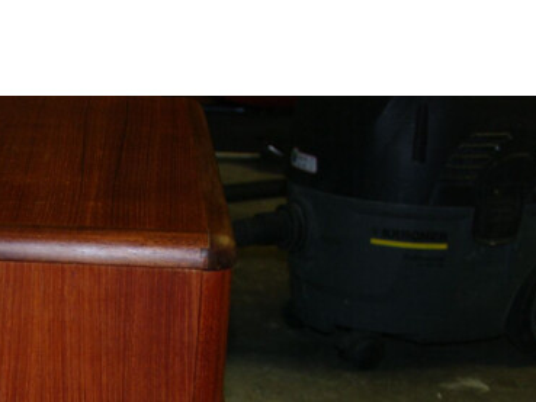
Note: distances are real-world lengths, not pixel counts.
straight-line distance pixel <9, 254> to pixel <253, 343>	6 feet.
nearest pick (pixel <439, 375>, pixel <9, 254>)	Pixel <9, 254>.
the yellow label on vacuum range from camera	9 feet.
